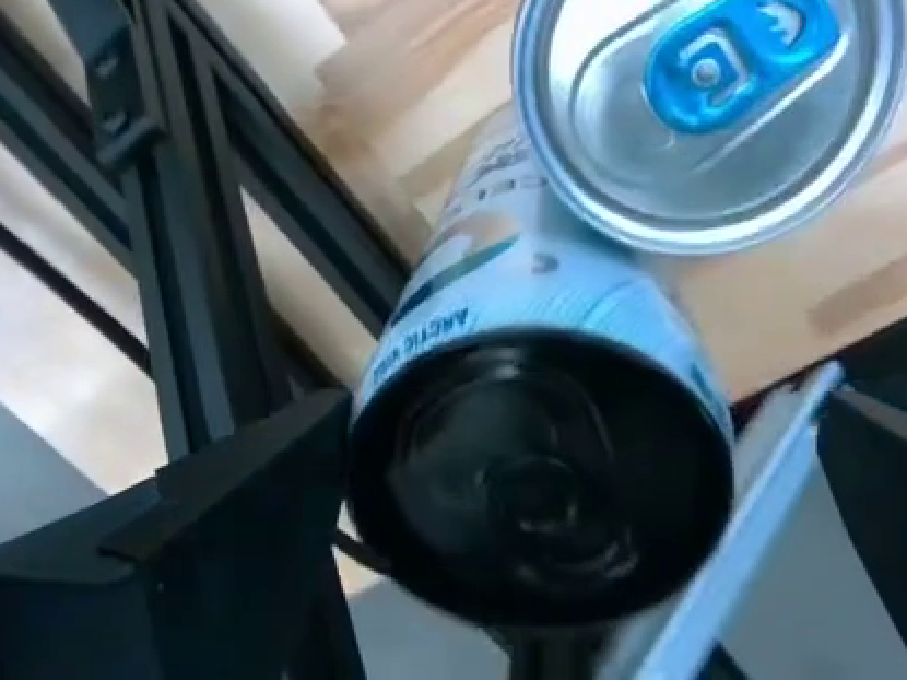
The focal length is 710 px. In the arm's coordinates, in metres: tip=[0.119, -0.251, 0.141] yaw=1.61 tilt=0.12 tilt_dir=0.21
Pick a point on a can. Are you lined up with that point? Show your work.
Can: pixel (540, 479)
Where the gripper would land: (586, 416)
Offset right in the picture ≈ -0.008 m
Offset up in the picture ≈ -0.001 m
Picture right, in the arm's axes = (cos(yaw), sin(yaw)) = (cos(1.61), sin(1.61)) = (-0.039, 0.999)
Picture up, in the arm's axes = (-sin(yaw), cos(yaw)) = (-0.999, -0.039)
Move = offset right × picture right + offset up × picture up = -0.008 × (-0.039, 0.999) + (-0.001) × (-0.999, -0.039) = (0.001, -0.008) m
Target = tip + move = (0.119, -0.251) + (0.001, -0.008) = (0.120, -0.259) m
Length of the move = √(0.001² + (-0.008)²) = 0.008 m
Lined up (within 0.02 m)? 0.008 < 0.02, so yes
